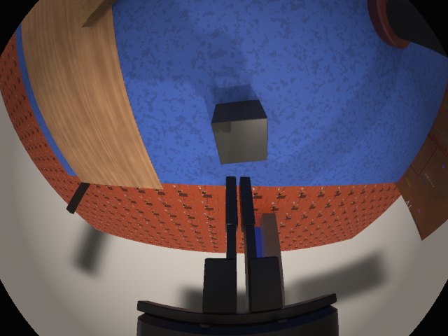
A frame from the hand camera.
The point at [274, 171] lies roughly 6.2 in from the fingertips.
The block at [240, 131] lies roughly 2.1 in from the fingertips.
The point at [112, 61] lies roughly 8.2 in from the fingertips.
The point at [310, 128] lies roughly 5.9 in from the fingertips.
